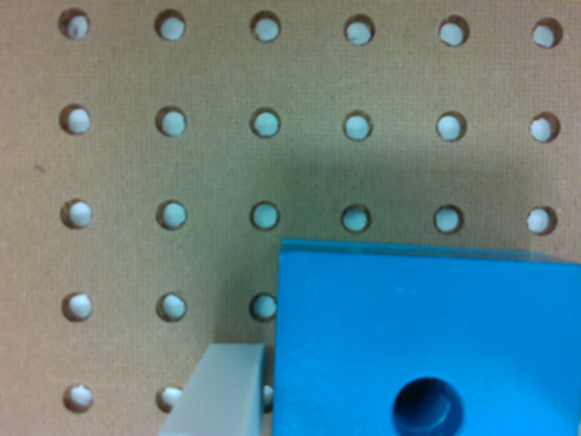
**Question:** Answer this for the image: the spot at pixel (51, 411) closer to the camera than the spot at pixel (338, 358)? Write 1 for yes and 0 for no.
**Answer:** 0

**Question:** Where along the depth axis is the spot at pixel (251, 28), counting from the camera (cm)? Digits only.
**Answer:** 14.8

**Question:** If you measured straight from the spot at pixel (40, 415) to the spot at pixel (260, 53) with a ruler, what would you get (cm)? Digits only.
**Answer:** 11.2

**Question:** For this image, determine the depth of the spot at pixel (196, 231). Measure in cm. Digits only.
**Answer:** 14.8

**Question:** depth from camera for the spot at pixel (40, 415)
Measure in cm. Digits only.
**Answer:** 14.9

